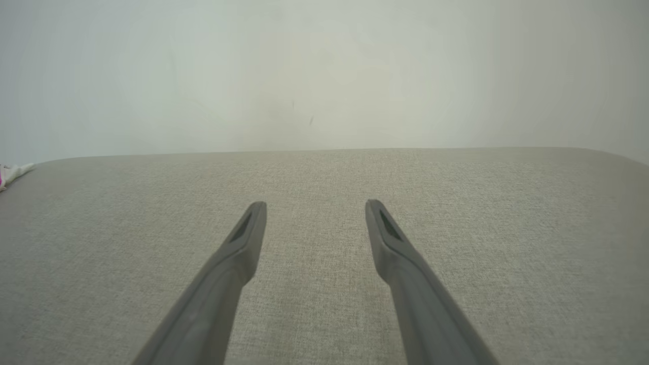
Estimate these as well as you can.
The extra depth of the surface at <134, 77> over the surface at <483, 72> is 8.3 centimeters.
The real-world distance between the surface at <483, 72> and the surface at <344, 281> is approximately 48.2 centimeters.
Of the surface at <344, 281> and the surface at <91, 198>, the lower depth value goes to the surface at <344, 281>.
